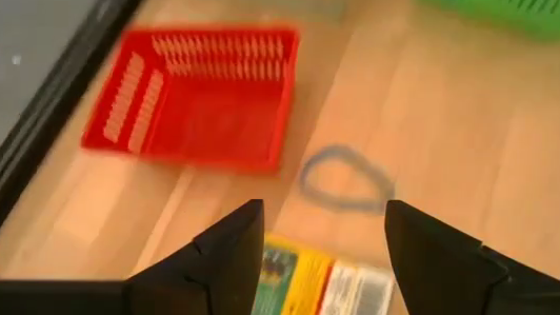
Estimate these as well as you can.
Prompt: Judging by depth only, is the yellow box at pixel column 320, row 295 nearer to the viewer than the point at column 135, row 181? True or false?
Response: True.

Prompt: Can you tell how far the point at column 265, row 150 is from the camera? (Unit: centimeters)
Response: 28.3 centimeters.

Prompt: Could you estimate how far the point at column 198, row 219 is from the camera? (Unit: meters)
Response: 0.274 meters.

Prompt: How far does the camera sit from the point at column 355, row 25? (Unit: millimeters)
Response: 314 millimeters.

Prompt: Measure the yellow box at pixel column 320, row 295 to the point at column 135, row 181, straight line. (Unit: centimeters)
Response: 18.4 centimeters.

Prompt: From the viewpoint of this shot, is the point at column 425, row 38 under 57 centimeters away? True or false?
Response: True.

